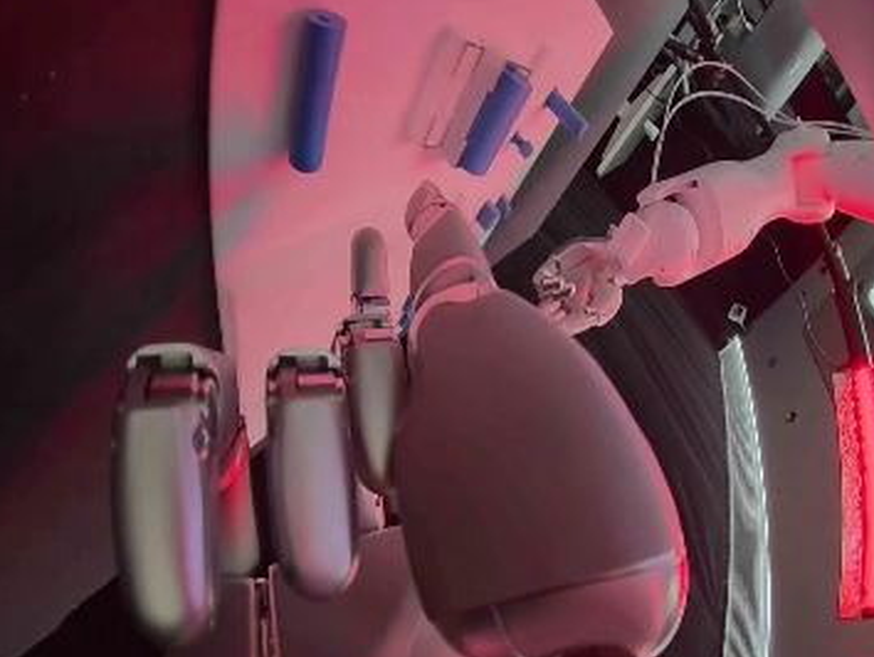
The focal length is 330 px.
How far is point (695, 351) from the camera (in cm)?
202.0
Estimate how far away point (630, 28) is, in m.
0.324
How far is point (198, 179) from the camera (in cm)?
10.1
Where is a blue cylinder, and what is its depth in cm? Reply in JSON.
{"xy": [322, 38], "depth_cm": 8.7}
